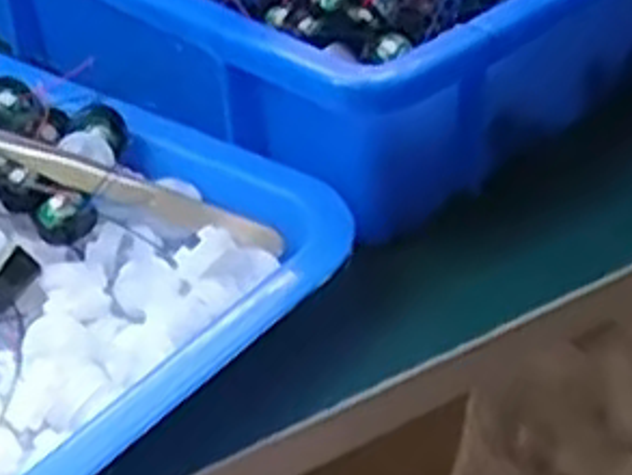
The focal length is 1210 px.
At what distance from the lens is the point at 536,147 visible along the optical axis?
459mm

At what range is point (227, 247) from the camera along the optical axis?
1.257ft

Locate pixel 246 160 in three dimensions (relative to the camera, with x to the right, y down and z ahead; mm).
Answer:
(-23, -26, 409)

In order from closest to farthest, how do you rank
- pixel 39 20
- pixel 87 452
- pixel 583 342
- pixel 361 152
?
pixel 87 452 → pixel 361 152 → pixel 39 20 → pixel 583 342

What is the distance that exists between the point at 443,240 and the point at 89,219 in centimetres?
12.1

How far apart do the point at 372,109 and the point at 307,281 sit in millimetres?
58

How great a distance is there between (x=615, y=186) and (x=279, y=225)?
0.437 ft

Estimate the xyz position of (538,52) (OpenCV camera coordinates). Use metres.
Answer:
(0.075, -0.063, 0.413)

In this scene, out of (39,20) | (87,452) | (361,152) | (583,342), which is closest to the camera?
(87,452)

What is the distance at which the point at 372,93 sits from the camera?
369 mm

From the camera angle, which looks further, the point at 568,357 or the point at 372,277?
the point at 568,357

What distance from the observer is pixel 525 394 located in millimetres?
673

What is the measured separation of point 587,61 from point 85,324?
0.712ft

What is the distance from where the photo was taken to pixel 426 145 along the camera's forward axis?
1.312 feet

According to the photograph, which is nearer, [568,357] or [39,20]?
[39,20]

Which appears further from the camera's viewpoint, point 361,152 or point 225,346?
point 361,152

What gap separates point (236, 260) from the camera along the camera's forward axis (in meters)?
0.383

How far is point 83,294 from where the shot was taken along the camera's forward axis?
36.9cm

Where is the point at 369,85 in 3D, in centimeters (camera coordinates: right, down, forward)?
(1.6, -4.6, 36.7)

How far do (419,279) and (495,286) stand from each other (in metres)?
0.025

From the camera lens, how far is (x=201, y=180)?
41.4 cm

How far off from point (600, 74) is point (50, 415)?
0.253m

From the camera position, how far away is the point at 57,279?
372 millimetres
